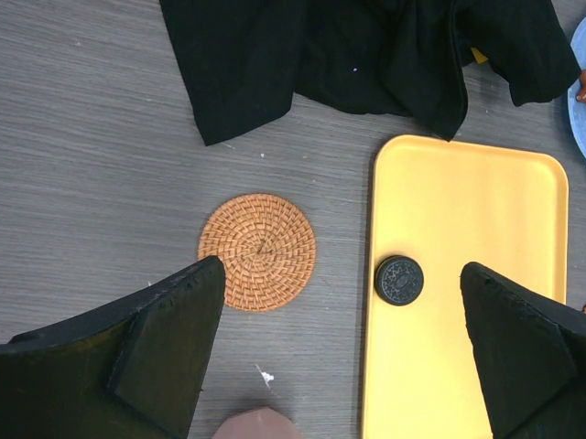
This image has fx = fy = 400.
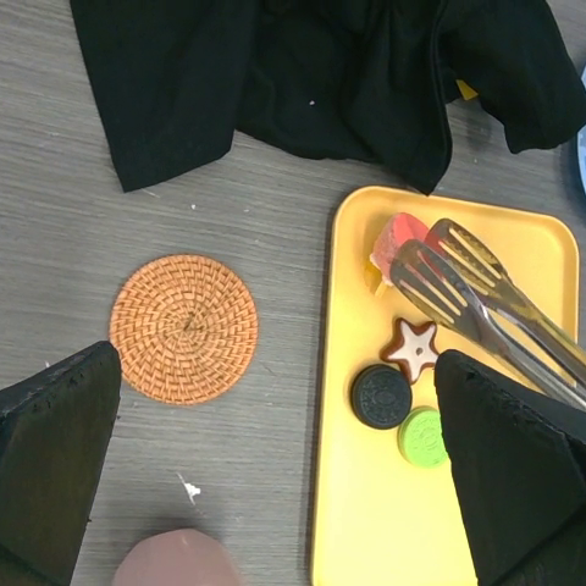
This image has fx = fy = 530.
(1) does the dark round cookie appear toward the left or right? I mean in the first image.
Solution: Right.
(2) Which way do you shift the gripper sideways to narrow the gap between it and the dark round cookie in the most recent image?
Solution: Right.
